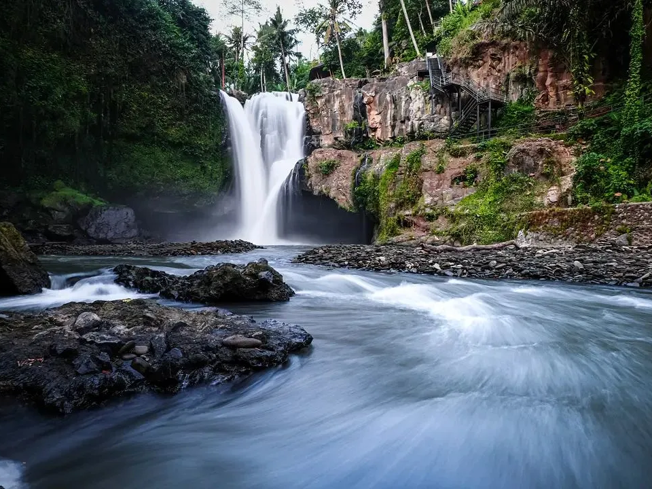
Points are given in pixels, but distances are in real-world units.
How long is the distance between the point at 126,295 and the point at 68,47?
62.6 feet

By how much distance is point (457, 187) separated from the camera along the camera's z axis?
54.5 feet

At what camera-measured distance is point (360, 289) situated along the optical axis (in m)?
8.37

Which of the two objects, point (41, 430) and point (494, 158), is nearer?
point (41, 430)

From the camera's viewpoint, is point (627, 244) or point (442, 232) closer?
point (627, 244)

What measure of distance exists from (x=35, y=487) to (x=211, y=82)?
27.2 m

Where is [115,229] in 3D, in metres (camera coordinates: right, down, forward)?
(-10.84, -0.75, 20.41)

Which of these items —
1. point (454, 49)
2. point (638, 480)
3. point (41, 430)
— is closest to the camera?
point (638, 480)

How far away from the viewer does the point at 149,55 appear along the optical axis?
74.8ft

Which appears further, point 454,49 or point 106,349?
point 454,49

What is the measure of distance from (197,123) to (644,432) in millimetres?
25818

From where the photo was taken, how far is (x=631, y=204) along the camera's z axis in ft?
36.8

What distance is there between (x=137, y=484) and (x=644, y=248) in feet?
42.9

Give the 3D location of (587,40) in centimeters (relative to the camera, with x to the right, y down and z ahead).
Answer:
(1207, -940, 1790)

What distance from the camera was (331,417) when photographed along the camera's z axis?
2980mm

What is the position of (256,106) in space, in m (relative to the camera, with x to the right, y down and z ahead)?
(-4.86, -9.64, 27.64)

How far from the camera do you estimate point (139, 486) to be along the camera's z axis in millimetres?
2076

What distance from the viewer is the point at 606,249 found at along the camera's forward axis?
11055 mm

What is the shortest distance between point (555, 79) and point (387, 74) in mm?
10770

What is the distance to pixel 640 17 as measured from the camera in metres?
14.9

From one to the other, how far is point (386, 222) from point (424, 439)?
15.4m

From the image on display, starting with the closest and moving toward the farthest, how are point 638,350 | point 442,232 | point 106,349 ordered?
point 106,349 < point 638,350 < point 442,232

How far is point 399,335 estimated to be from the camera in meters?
5.02
